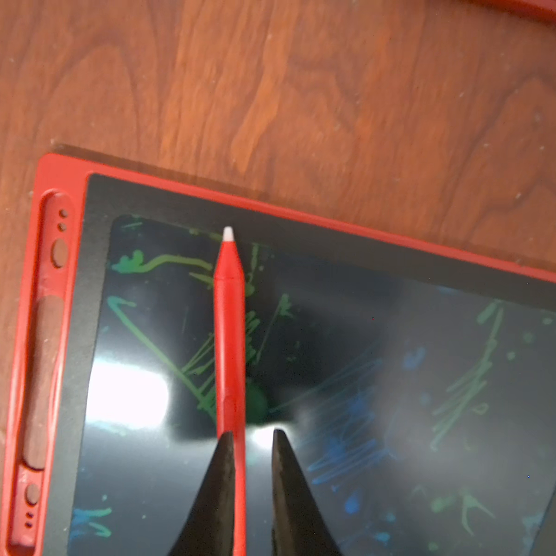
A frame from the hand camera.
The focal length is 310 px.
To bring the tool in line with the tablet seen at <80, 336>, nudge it left.
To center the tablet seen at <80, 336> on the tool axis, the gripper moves 0.057 m left and 0.027 m up.
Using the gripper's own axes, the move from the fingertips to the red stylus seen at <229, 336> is 0.009 m left, 0.030 m up and 0.013 m forward.
